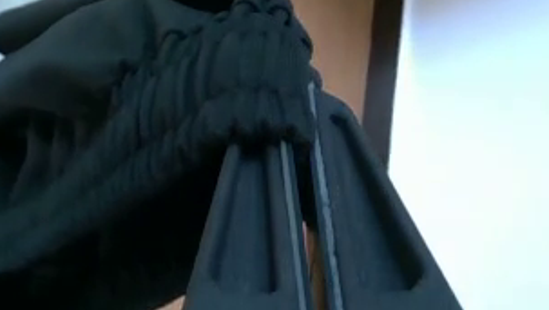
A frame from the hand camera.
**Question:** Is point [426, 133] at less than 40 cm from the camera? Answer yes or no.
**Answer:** no

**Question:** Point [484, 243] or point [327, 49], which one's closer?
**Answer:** point [484, 243]

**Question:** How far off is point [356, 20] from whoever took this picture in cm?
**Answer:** about 108.5 cm

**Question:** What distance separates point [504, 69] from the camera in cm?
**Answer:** about 83.5 cm

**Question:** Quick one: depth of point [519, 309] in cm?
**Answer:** about 77.7 cm

